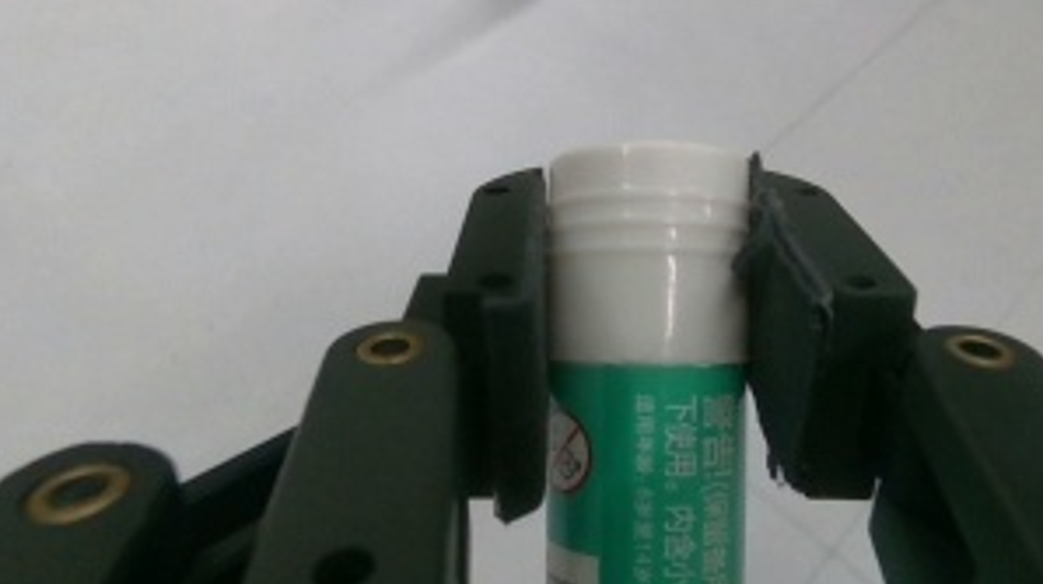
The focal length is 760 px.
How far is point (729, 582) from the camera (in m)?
0.089
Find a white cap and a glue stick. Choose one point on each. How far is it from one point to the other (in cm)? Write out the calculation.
White cap: pixel (645, 194), depth ≈ 9.4 cm
Glue stick: pixel (645, 554), depth ≈ 8.7 cm
Offset in the image plane ≈ 4.2 cm
Depth offset = 9.4 - 8.7 = 0.7 cm
Straight-line distance = √(offset in the image plane² + depth offset²) = √(4.2² + 0.7²) = 4.3 cm
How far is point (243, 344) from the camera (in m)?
0.210
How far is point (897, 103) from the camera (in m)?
0.275
